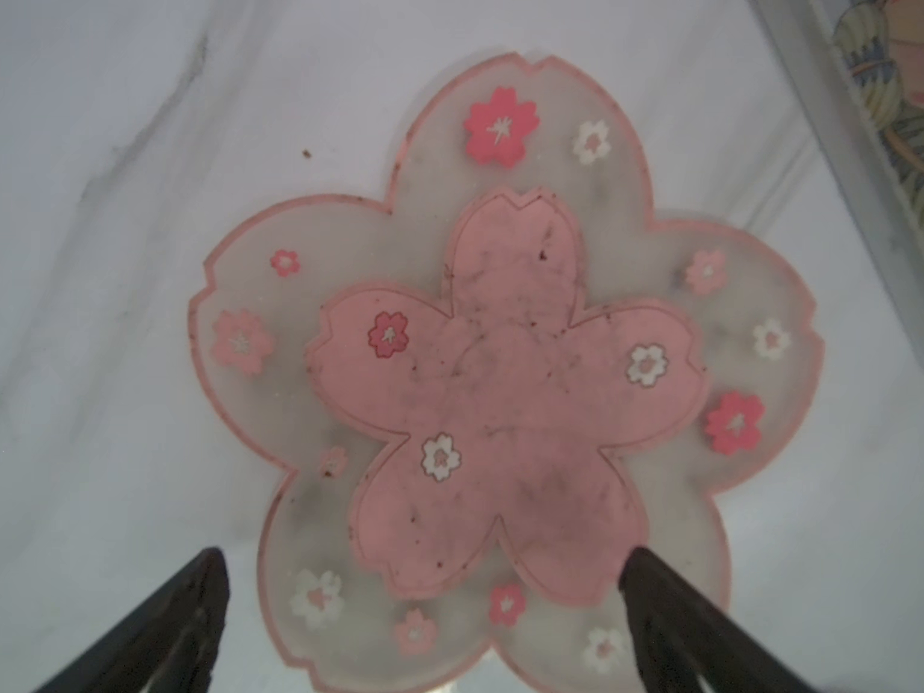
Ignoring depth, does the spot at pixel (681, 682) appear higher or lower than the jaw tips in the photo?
In the photo, the spot at pixel (681, 682) appears lower than the jaw tips.
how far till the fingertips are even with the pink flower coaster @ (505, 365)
About 2.8 centimeters along the axis.
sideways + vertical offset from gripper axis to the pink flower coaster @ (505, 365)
It's 2.3 centimeters to the right and 3.6 centimeters up in the gripper's frame.
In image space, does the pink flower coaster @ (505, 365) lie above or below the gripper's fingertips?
In the shot, the pink flower coaster @ (505, 365) is above the gripper's fingertips.
